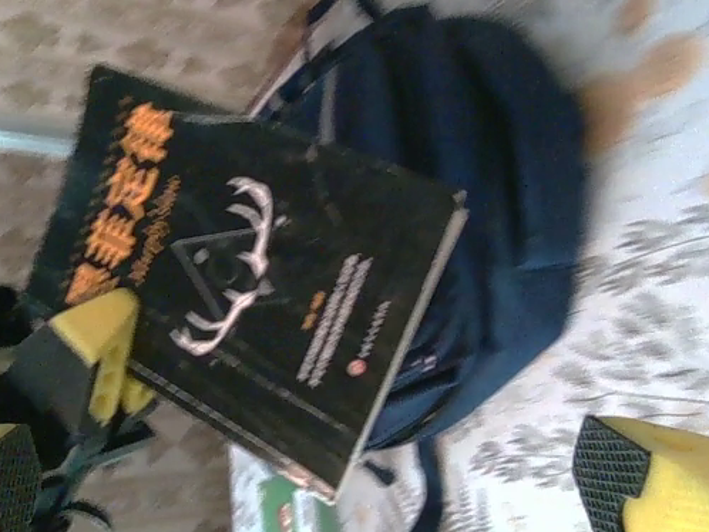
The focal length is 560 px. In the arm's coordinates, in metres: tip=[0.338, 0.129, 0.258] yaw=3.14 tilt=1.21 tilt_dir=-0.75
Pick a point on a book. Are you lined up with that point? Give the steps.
Book: at (266, 307)
Spot straight below the gripper: right of the picture
Offset right in the picture: about -0.150 m
Offset up in the picture: about 0.044 m
Picture right, in the arm's axes = (cos(yaw), sin(yaw)) = (cos(3.14), sin(3.14)) = (-1.000, 0.002)
Picture up, in the arm's axes = (-sin(yaw), cos(yaw)) = (-0.002, -1.000)
Move = offset right * picture right + offset up * picture up = -0.150 * (-1.000, 0.002) + 0.044 * (-0.002, -1.000) = (0.150, -0.044) m
Goal = tip + move = (0.338, 0.129) + (0.150, -0.044) = (0.488, 0.085) m
Length of the move = sqrt(0.150^2 + (-0.044)^2) = 0.156 m
Lined up (within 0.02 m)? 0.156 >= 0.02, so no
